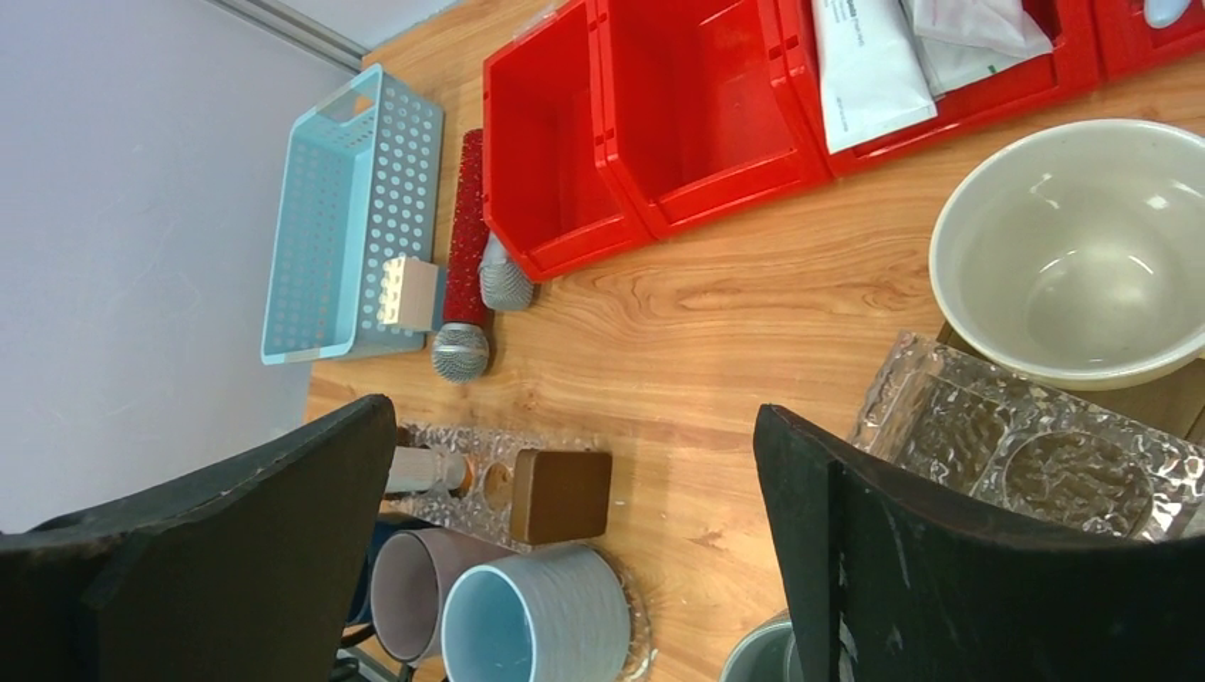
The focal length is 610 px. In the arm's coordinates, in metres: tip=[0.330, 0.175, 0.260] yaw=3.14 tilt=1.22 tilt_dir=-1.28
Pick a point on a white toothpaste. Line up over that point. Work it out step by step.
White toothpaste: pixel (876, 100)
Where the gripper would land: (874, 450)
Gap right in the image ≈ 0.040 m
Gap up in the image ≈ 0.162 m
Image right, in the arm's axes = (cos(yaw), sin(yaw)) = (cos(3.14), sin(3.14)) = (-1.000, 0.002)
Image up, in the arm's axes = (-sin(yaw), cos(yaw)) = (-0.002, -1.000)
Move = gap right · image right + gap up · image up = 0.040 · (-1.000, 0.002) + 0.162 · (-0.002, -1.000) = (-0.040, -0.162) m
Goal = tip + move = (0.330, 0.175) + (-0.040, -0.162) = (0.290, 0.013) m
Distance to move = √((-0.040)² + (-0.162)²) = 0.167 m
Lined up before the move (within 0.02 m)? 0.167 ≥ 0.02, so no
